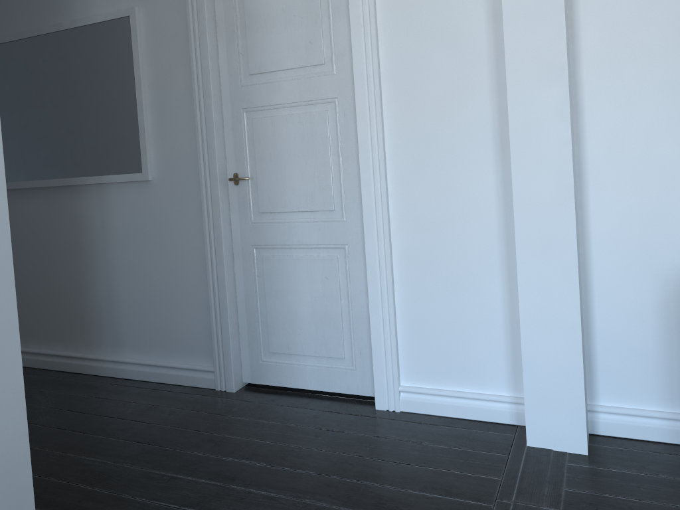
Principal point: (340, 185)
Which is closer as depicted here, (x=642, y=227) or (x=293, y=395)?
(x=642, y=227)

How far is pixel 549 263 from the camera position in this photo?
2.24 meters

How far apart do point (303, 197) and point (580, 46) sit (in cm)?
143

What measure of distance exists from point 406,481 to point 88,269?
7.53 ft

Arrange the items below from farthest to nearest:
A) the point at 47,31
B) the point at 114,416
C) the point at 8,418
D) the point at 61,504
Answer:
the point at 47,31
the point at 114,416
the point at 61,504
the point at 8,418

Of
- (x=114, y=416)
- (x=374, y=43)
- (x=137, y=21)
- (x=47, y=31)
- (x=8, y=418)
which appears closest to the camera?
(x=8, y=418)

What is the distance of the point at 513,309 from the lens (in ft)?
8.21

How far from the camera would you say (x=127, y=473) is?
2328 millimetres

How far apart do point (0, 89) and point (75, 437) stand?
7.34ft

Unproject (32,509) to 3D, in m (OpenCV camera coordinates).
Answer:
(-0.91, 0.95, 1.72)

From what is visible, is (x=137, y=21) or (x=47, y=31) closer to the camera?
(x=137, y=21)

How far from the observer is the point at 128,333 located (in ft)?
11.2

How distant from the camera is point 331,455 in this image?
2.35 m

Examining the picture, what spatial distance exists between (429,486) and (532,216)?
1.06 meters

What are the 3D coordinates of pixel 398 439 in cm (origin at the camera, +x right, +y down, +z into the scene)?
(25, 107, 245)

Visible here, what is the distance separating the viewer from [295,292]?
9.83ft

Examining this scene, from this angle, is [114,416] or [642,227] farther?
[114,416]

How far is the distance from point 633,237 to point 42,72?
331 centimetres

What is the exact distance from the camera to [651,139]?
225cm

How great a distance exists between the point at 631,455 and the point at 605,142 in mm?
1195

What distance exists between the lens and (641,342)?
2.31 metres

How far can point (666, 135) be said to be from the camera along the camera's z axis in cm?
223

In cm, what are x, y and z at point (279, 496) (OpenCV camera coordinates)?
(-22, 111, 209)
